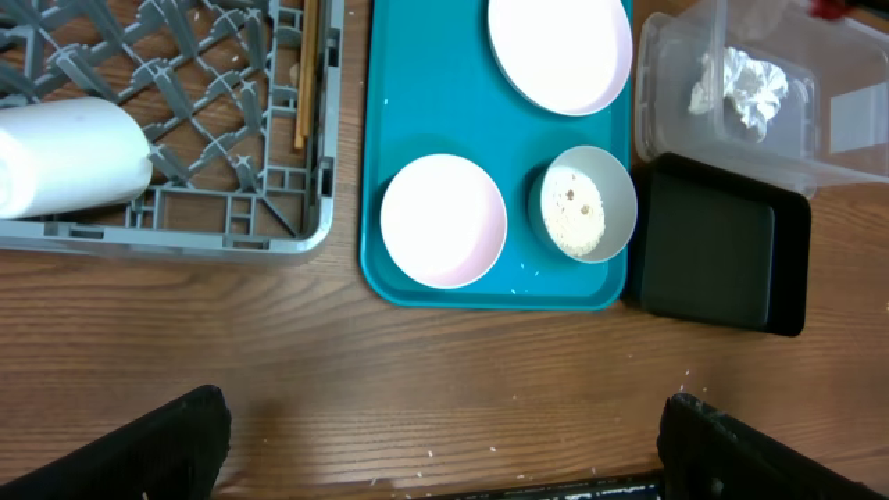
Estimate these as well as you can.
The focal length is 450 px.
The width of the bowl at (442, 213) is 0.12 m.
